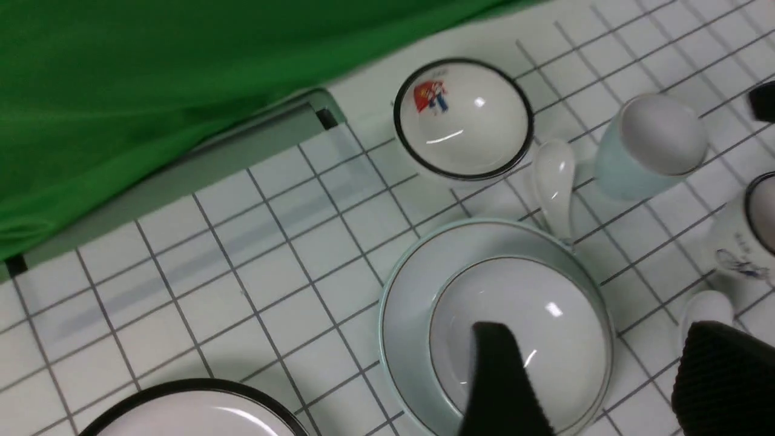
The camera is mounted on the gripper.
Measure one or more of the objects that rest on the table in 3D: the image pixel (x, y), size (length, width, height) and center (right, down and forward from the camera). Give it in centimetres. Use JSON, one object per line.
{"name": "white spoon", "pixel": [554, 163], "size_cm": [8.4, 3.6, 2.4], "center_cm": [14.2, -2.3, 46.8]}

